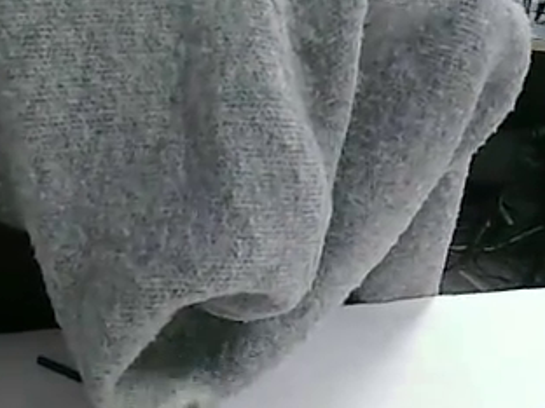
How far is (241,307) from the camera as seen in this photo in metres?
0.377

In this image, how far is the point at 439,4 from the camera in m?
0.400

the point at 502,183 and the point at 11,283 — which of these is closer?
the point at 11,283

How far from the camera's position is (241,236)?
14.26 inches

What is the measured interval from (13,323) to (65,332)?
0.397ft

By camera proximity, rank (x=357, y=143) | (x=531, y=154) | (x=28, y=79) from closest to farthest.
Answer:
(x=28, y=79), (x=357, y=143), (x=531, y=154)

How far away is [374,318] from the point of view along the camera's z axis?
1.901 feet

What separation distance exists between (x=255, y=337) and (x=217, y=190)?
96 millimetres

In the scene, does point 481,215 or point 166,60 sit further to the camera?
point 481,215

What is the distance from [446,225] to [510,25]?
179 mm

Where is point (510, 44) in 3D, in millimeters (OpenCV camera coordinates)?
(123, -82, 423)

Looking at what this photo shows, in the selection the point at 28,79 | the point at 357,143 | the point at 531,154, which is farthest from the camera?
the point at 531,154

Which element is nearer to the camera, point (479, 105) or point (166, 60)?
point (166, 60)

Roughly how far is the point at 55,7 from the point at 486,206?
1.667 metres

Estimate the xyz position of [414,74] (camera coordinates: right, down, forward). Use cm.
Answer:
(7.1, -6.5, 40.8)

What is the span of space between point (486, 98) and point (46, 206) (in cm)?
23.7

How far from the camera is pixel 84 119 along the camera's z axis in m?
0.359

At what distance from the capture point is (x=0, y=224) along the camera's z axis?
458 millimetres

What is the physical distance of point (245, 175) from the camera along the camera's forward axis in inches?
14.26

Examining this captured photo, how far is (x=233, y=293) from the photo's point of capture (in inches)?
14.40

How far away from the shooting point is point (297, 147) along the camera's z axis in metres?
0.366

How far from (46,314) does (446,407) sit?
0.850 feet

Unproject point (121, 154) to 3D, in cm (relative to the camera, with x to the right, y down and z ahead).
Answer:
(-6.9, -2.3, 36.3)
